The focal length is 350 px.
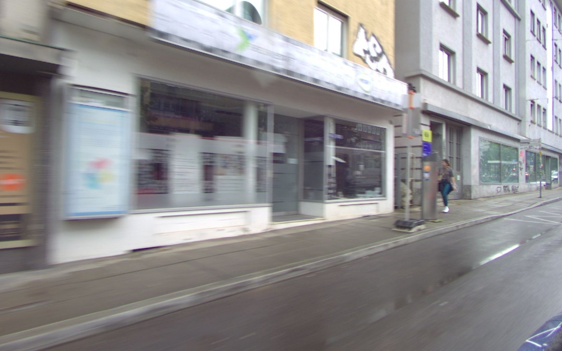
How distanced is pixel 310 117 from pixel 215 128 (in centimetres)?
360

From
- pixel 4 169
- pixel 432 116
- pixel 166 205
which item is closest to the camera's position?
pixel 4 169

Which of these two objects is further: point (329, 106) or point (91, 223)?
point (329, 106)

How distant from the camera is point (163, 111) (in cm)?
621

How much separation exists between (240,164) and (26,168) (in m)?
4.16

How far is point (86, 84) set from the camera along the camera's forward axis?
192 inches

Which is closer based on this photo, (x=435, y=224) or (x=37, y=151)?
(x=37, y=151)

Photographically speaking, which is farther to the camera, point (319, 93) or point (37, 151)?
point (319, 93)

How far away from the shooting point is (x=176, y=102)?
636 centimetres

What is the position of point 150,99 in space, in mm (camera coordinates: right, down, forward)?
(-2270, -1278, 5952)

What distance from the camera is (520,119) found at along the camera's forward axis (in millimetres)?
22143

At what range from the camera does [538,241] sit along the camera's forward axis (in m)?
7.85

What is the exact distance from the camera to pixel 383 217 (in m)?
10.1

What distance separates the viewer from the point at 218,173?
7615mm

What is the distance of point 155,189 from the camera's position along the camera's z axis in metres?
5.87

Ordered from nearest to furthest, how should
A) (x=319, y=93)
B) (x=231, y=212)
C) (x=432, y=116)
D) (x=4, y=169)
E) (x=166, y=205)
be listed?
(x=4, y=169), (x=166, y=205), (x=231, y=212), (x=319, y=93), (x=432, y=116)

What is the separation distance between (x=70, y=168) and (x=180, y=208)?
1.95 m

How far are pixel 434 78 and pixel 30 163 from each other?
43.8 feet

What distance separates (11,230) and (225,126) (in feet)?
27.0

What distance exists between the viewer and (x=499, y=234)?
8.62m

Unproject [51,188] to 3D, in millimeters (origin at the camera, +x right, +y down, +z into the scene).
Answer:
(-3104, 173, 4568)

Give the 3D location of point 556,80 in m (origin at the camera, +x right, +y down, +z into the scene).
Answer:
(20.92, -7.01, 28.53)

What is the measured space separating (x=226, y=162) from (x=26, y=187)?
155 inches
